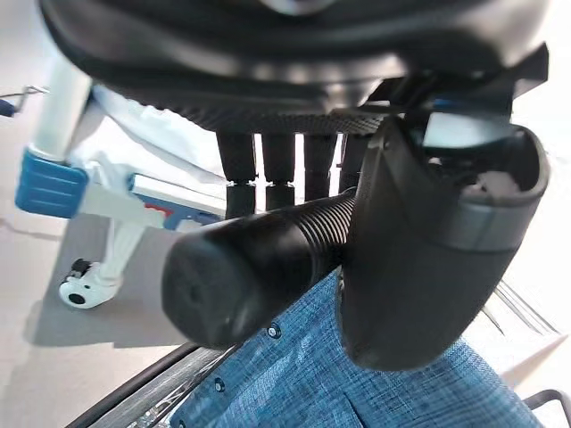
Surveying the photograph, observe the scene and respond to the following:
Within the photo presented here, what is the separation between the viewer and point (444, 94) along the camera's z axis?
0.049 m

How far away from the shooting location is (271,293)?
0.177 ft

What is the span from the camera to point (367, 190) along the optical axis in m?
0.059

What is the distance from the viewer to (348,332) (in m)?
0.071

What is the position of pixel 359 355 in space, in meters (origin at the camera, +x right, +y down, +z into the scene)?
(0.016, 0.034, 0.070)

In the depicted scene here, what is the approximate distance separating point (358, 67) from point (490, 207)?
3.0 centimetres

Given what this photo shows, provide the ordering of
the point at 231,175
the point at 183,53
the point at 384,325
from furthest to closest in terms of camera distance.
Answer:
the point at 231,175, the point at 384,325, the point at 183,53

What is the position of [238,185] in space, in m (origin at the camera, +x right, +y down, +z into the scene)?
(-0.030, -0.019, 0.134)

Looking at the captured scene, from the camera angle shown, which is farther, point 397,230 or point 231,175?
point 231,175

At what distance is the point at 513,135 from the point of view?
0.048m

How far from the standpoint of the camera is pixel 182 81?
0.137 feet

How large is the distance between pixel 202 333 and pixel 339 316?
4.0cm

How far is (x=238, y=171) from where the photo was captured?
5.09 inches

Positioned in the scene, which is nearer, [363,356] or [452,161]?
[452,161]

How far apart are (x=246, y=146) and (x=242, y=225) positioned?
7.0cm

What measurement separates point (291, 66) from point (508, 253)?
1.89 inches

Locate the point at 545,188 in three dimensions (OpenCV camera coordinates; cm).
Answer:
(3.9, -0.6, 4.3)

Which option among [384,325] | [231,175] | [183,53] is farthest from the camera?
[231,175]

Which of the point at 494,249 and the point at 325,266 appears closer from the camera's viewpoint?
the point at 494,249

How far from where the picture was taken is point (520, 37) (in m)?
0.041

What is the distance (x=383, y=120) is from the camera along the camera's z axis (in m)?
0.054

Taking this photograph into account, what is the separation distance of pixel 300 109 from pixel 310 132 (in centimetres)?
3.9
